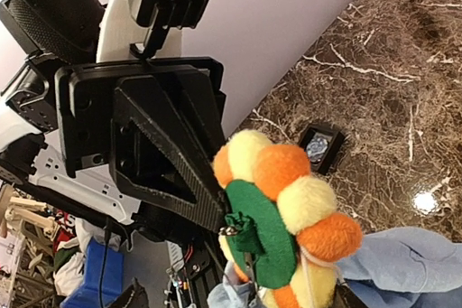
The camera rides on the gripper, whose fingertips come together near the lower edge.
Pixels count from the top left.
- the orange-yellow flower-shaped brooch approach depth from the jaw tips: 1.0 cm.
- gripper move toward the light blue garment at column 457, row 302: 21.7 cm right, 14.9 cm down and 7.5 cm forward.
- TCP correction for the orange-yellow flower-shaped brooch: 1.4 cm right and 2.7 cm up.
